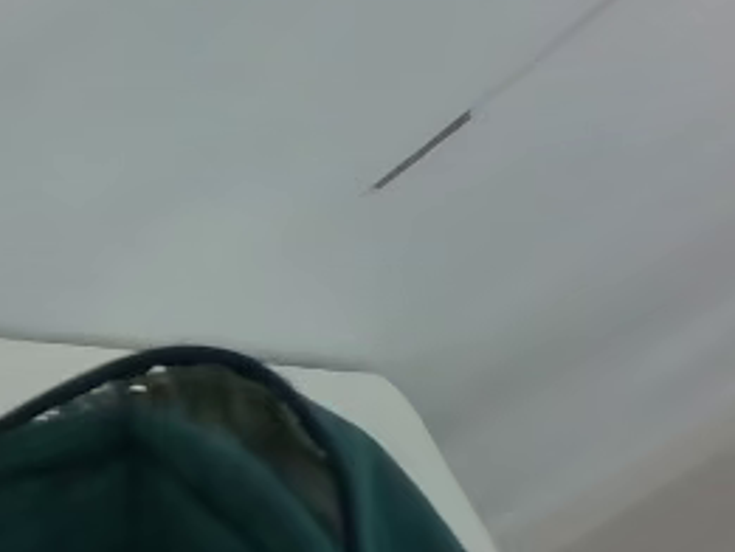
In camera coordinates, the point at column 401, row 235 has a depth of 680 millimeters.
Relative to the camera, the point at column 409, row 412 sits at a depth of 827 millimeters.
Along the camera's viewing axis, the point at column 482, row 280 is 785 millimeters out.
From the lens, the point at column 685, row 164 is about 784 millimeters away.
